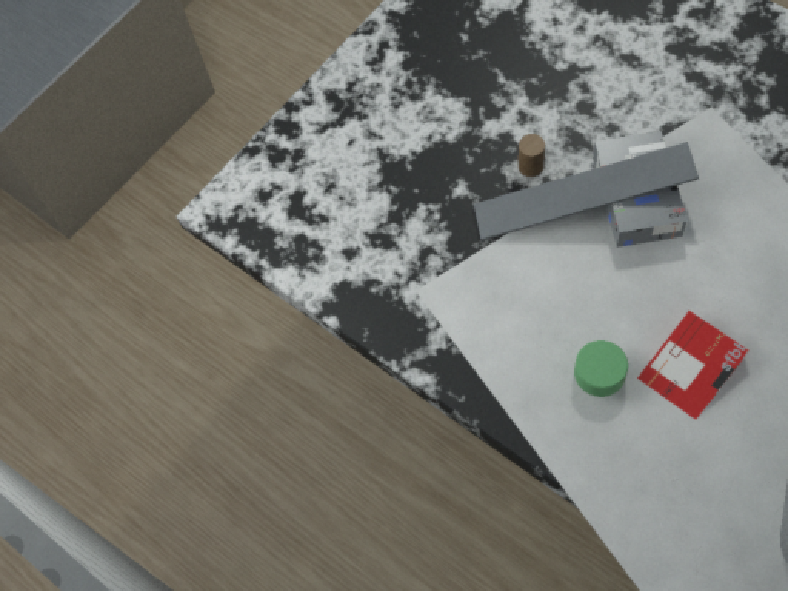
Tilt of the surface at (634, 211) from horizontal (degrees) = 0
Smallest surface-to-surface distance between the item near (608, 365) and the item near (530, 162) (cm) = 22
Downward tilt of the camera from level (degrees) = 63
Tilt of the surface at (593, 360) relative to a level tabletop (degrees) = 0
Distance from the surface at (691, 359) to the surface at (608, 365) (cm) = 9
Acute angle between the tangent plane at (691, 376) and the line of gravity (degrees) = 78
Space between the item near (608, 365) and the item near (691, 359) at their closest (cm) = 1
